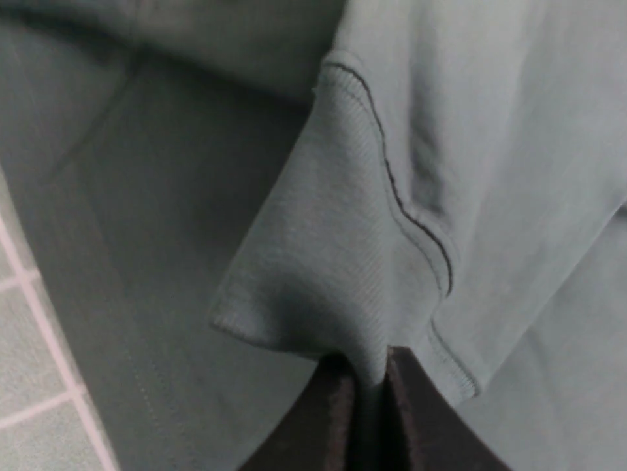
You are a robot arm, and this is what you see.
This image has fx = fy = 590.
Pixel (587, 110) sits 8.5 inches from the camera.
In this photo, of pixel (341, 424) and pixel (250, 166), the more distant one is pixel (250, 166).
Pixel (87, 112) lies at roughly 7.5 inches from the camera.
